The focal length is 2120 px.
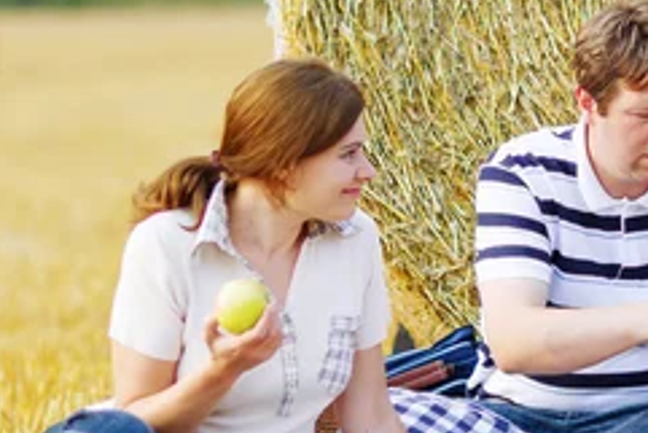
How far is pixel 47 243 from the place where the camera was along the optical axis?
970cm

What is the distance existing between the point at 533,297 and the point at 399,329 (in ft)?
4.65

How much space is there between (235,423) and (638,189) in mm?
969

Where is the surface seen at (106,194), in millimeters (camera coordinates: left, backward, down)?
(1182, -11630, -118)

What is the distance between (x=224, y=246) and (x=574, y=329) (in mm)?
726

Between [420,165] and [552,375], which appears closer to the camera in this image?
[552,375]

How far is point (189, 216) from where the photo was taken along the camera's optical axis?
417 centimetres

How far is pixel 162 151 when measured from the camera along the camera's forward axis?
14.1 meters

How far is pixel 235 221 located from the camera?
4.23m

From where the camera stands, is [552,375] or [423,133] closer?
[552,375]

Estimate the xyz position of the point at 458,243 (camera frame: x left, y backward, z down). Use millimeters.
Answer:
(-335, -5275, 67)

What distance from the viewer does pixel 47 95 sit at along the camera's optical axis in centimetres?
1934

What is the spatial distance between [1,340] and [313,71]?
10.5ft

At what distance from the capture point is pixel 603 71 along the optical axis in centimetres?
420

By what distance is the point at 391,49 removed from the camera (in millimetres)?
5353

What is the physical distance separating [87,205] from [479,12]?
5.99 m

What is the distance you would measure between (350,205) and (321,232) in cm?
15

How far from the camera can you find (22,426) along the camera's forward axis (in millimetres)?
5197

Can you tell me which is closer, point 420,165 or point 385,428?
point 385,428

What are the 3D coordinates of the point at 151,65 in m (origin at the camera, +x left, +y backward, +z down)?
(1.86, -23.03, -1.63)

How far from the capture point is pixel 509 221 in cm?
438
